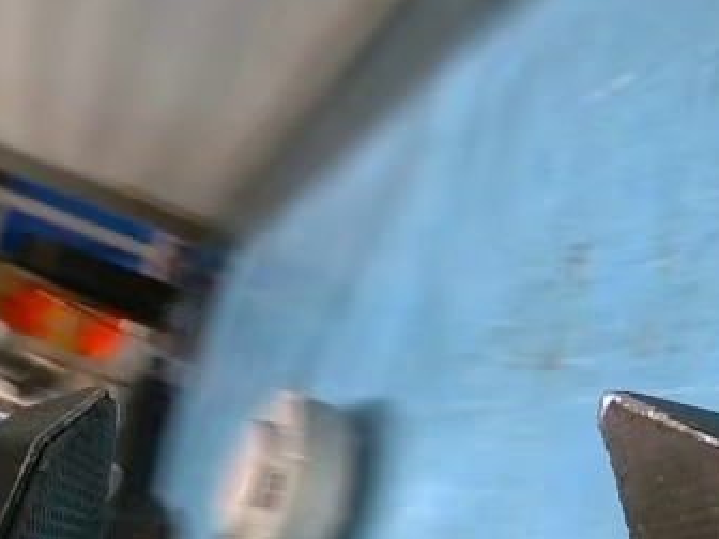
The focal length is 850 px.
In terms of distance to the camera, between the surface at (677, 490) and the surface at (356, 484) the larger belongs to the surface at (356, 484).
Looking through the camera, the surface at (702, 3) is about 11.5 inches away.
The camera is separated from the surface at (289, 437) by 14.5 inches.
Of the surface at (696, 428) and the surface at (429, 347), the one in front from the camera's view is the surface at (696, 428).
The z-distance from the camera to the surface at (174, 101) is 34.9 inches.
